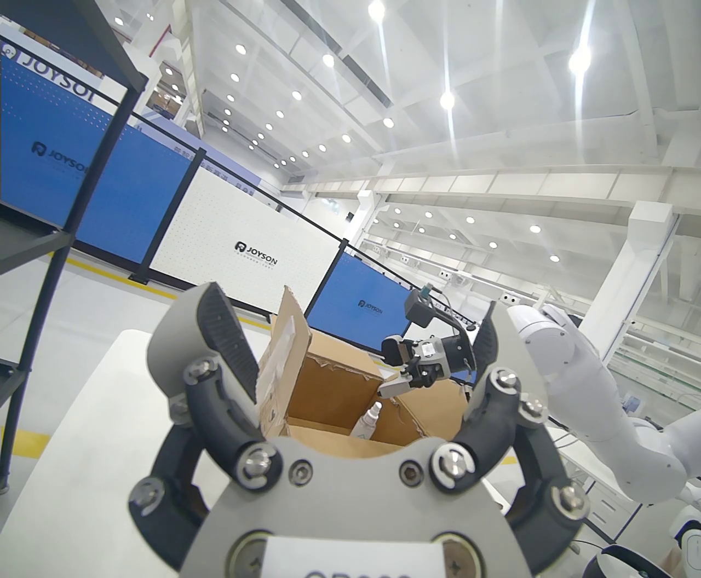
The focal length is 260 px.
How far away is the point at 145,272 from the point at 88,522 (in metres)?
2.41

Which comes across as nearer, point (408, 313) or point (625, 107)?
point (408, 313)

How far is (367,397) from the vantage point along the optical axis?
0.65m

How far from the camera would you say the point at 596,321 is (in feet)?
18.26

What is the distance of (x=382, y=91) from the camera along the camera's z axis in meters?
6.55

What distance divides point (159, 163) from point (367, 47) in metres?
6.12

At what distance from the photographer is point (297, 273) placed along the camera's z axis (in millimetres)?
2704

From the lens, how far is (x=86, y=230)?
1.84 metres

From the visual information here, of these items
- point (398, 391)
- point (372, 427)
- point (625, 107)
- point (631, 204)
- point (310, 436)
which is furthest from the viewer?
point (631, 204)

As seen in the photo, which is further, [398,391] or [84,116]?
[84,116]

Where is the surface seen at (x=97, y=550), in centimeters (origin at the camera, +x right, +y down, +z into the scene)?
(-26.1, 26.2, 22.3)

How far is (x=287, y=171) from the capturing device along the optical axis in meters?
8.53

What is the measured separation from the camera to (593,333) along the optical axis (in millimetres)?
5536

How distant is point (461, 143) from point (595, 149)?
299.3cm

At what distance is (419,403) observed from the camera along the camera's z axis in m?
0.56

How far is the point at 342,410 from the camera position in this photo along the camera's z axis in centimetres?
62.9

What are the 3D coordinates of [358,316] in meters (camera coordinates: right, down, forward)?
(0.013, 0.335, 3.234)

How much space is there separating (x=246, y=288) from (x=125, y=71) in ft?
7.36

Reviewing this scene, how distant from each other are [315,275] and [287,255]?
36.6cm

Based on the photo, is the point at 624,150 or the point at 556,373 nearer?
the point at 556,373

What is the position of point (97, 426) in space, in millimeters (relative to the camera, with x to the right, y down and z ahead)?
(-365, 192, 340)

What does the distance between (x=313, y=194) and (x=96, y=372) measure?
8248 mm

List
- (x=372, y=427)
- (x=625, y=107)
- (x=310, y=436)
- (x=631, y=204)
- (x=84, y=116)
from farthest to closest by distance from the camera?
(x=631, y=204) → (x=625, y=107) → (x=84, y=116) → (x=372, y=427) → (x=310, y=436)
